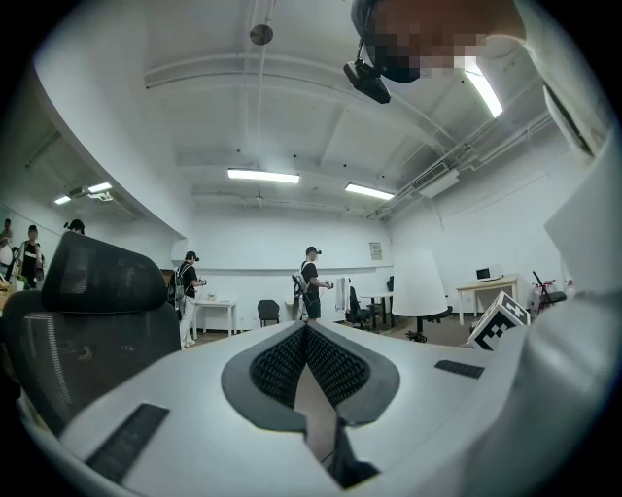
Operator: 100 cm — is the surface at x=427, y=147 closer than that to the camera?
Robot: No
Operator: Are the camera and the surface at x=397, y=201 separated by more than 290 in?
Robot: No
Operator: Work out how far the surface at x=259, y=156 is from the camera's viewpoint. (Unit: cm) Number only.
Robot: 254.6
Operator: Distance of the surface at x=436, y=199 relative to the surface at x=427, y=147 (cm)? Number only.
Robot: 143.8
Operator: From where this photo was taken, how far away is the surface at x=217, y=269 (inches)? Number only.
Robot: 125.3
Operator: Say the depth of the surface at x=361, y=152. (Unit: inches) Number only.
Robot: 103.6
